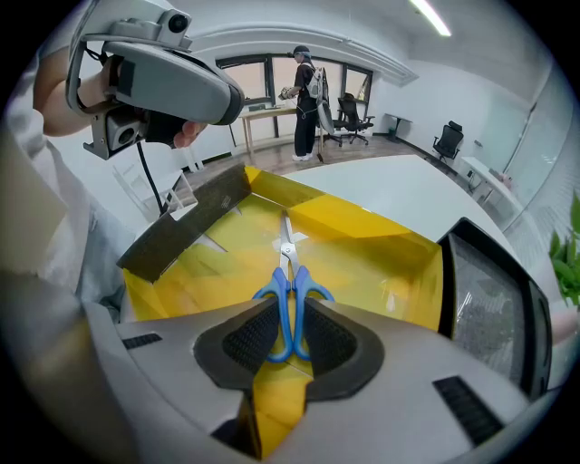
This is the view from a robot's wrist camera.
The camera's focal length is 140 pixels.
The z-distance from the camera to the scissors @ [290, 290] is 12.9 centimeters.
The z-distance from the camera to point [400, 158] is 31.7 centimeters.
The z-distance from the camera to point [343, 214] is 13.7 centimeters.
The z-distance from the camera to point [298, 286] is 12.5 centimeters.
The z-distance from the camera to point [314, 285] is 12.7 centimeters.
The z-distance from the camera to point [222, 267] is 13.4 centimeters.
